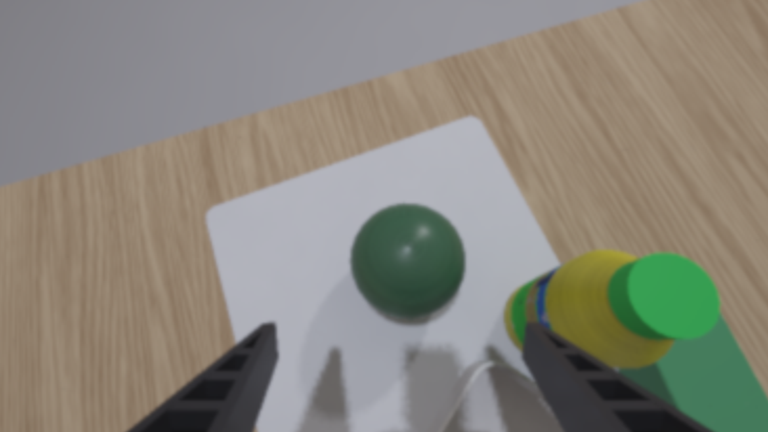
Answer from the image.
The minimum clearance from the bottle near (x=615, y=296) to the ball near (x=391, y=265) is 34mm.
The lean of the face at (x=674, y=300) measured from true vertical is 90°.
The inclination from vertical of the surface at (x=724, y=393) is 90°.
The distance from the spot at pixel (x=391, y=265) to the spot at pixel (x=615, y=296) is 94mm.
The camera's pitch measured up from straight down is 20°.
